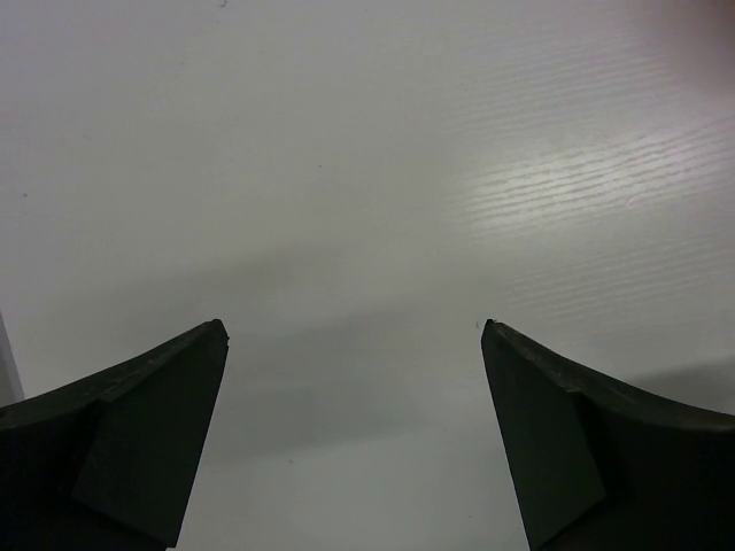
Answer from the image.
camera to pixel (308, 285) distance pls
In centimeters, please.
Approximately 27.6 cm.
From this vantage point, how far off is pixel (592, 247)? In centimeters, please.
26.0 cm from the camera.
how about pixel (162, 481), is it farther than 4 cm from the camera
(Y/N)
Y
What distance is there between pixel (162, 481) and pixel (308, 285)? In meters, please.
Straight line: 0.176 m.
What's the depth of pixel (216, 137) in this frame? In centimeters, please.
It's about 27.3 cm away.
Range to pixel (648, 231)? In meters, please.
About 0.256 m.
